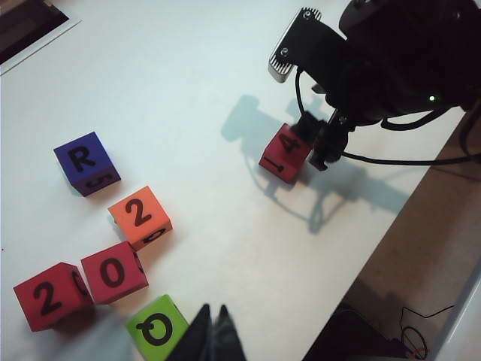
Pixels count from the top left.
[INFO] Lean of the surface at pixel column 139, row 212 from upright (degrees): 89°
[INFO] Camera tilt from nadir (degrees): 20°
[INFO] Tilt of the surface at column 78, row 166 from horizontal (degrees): 1°
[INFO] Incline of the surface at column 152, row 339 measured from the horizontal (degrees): 2°
